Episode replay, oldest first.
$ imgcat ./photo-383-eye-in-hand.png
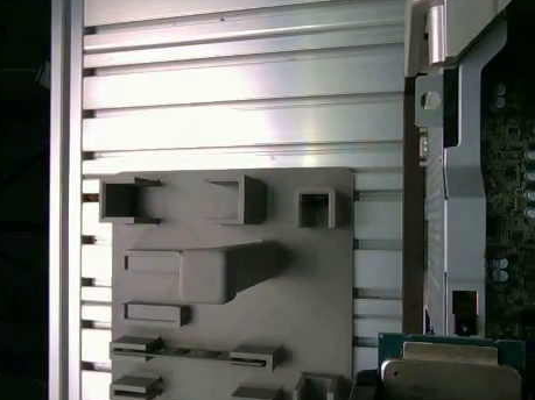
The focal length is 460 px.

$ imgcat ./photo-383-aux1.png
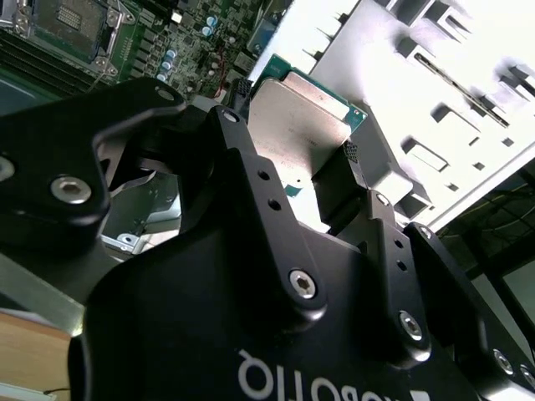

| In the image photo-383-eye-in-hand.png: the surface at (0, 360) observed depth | 1.38 meters. |
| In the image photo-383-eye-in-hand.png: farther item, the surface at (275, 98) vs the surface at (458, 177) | The surface at (275, 98). |
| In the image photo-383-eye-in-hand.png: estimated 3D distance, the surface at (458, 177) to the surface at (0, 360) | 1.55 meters. |
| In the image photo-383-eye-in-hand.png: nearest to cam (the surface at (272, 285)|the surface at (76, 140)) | The surface at (272, 285). |
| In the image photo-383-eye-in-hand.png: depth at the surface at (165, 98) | 0.42 meters. |
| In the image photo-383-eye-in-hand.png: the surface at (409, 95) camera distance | 0.34 meters. |
